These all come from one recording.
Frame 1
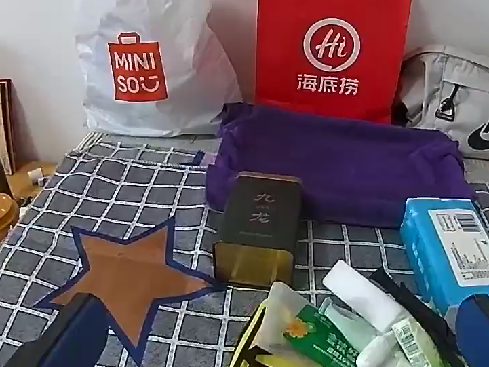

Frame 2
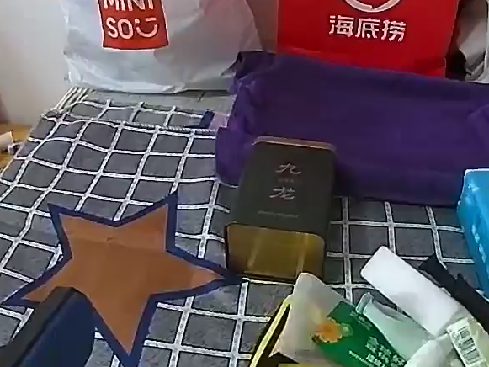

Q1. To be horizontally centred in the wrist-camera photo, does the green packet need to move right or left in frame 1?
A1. left

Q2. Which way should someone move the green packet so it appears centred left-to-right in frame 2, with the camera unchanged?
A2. left

